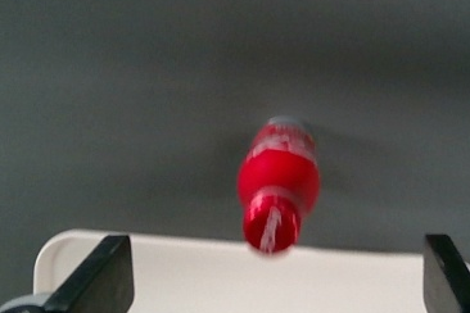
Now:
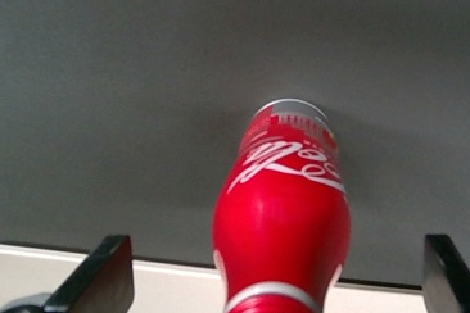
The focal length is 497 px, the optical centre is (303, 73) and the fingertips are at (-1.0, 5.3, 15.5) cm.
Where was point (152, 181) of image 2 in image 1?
[187, 180]
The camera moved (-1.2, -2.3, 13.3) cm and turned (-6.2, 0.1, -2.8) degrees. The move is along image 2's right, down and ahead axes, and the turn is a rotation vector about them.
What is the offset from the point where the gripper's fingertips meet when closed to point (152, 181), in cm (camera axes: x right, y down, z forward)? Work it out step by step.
Match in image 1: (187, 180)
Lens distortion: small
Without the rotation = (187, 180) rotated by (6.2, -0.1, 2.8) degrees = (184, 119)
Parallax in y = 119 - 181 = -62 px
Pixels from centre = 119 - 73 = 46 px
Depth = (focal length · move down - pixels from centre · move ahead) / parallax = (497 · (-2.3) - 46 · 13.3) / (-62) = (-1143.1 - 611.8) / (-62) = -1754.9 / (-62) = 28.3 cm
Right of the camera = (x - centre x) · depth / focal length = (152 - 303) · 28.3 / 497 = -8.6 cm
Down from the camera = (y - centre y) · depth / focal length = (181 - 73) · 28.3 / 497 = 6.1 cm
Offset = (right, down, depth) - fingertips = (-8.6, 6.1, 28.3) - (-1.0, 5.3, 15.5) = (-7.6, 0.8, 12.8) cm
Is that point where the fingertips would close? no
